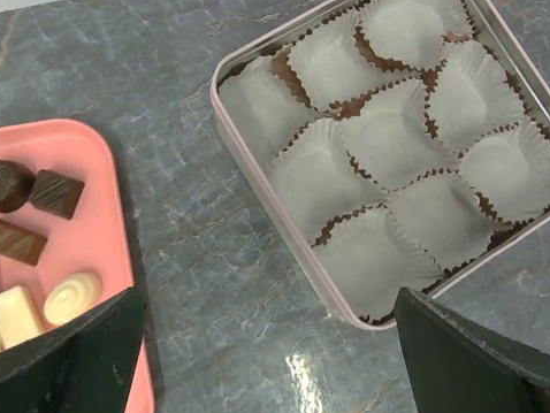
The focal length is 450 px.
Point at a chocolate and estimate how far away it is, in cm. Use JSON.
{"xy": [5, 238], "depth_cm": 27.6}
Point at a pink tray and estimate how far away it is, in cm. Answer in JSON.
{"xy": [89, 242], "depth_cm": 29.4}
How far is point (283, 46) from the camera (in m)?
0.315
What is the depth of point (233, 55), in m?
0.305
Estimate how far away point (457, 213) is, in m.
0.316
